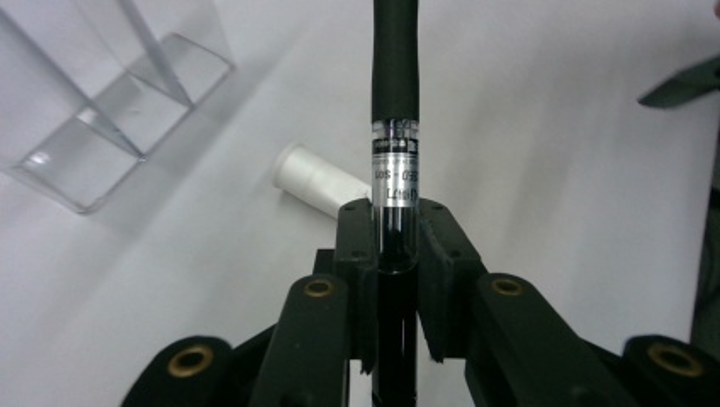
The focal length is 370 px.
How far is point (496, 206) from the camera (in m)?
0.200
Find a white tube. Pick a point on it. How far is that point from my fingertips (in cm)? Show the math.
Where the fingertips would meet: at (391, 228), depth ≈ 11.4 cm
White tube: at (306, 175), depth ≈ 17.9 cm
Forward = object depth - fingertip depth = 17.9 - 11.4 = 6.5 cm
Right of the fingertips ≈ -3.5 cm
Down from the fingertips ≈ -2.1 cm
Straight-line distance = √(forward² + right² + down²) = √(6.5² + (-3.5)² + (-2.1)²) = 7.7 cm
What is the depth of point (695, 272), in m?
0.187
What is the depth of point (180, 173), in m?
0.205
